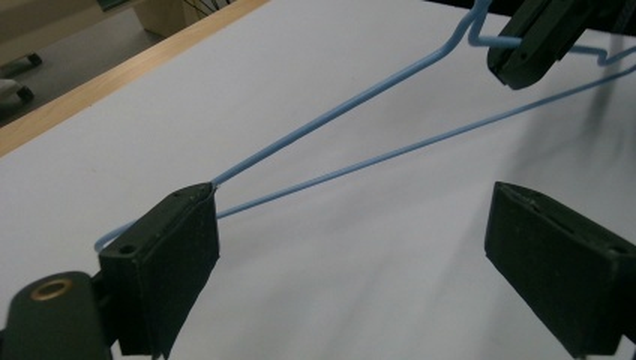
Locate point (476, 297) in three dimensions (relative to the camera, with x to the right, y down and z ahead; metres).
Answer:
(0.095, 0.071, 0.195)

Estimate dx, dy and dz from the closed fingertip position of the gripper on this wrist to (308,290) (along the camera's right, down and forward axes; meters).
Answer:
(-0.016, 0.063, 0.093)

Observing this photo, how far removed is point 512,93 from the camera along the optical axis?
1.022 ft

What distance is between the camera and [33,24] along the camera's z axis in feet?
3.49

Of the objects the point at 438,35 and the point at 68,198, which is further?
the point at 438,35

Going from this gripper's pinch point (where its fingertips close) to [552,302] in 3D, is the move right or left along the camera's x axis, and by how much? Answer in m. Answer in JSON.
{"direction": "right", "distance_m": 0.043}

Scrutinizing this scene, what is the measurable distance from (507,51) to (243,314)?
8.03 inches

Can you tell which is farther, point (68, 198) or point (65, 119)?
point (65, 119)

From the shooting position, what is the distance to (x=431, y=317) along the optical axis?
0.626 feet

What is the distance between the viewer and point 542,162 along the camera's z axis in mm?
256

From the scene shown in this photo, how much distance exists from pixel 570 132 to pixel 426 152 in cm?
12.4

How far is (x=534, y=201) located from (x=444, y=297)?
13.7 centimetres

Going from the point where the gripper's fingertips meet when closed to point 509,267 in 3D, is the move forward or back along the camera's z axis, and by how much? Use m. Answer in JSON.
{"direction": "back", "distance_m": 0.027}

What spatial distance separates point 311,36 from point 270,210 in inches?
10.42

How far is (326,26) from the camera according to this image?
0.43m

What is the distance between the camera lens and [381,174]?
0.26m

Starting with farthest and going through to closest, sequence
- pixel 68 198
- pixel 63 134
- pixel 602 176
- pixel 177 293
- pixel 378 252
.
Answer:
pixel 63 134, pixel 68 198, pixel 602 176, pixel 378 252, pixel 177 293

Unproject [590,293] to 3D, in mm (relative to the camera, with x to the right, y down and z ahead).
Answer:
(53, 22, 63)

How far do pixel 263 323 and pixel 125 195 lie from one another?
0.538 ft

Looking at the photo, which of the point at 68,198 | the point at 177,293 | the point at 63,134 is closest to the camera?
the point at 177,293

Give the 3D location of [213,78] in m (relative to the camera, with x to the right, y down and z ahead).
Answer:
(-0.119, -0.115, 0.369)

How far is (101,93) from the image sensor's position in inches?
15.73

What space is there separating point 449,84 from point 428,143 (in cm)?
8.9

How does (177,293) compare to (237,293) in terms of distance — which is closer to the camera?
(177,293)

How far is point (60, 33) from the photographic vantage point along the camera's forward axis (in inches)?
44.47

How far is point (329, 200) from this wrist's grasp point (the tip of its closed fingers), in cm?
13.7

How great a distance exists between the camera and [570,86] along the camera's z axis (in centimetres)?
31.1
